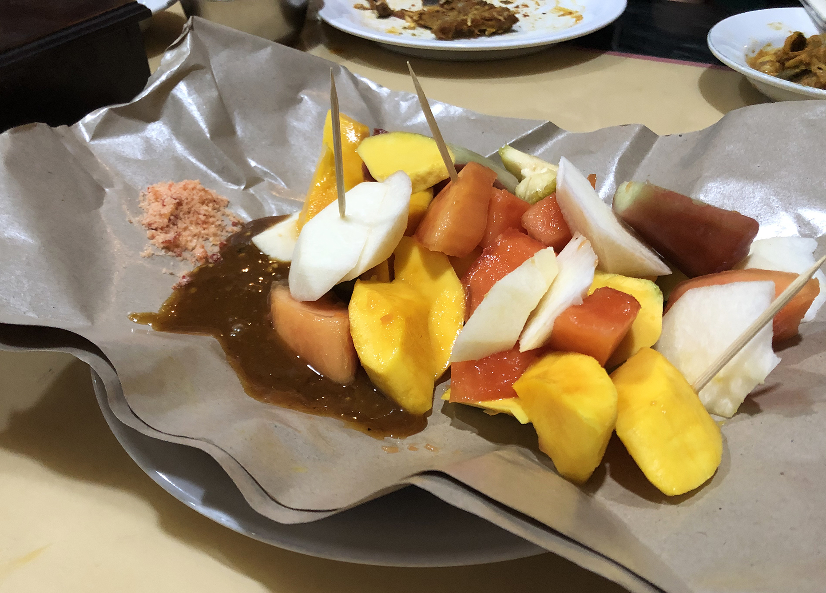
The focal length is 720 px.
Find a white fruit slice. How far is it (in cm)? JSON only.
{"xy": [713, 336], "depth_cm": 25.3}
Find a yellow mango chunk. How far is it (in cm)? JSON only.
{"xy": [666, 424], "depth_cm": 22.5}
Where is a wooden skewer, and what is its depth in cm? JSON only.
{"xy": [336, 142], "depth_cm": 28.4}
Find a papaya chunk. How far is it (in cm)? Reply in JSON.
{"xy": [316, 332], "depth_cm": 28.6}
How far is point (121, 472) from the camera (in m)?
0.255
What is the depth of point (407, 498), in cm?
23.1
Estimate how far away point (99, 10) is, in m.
0.397
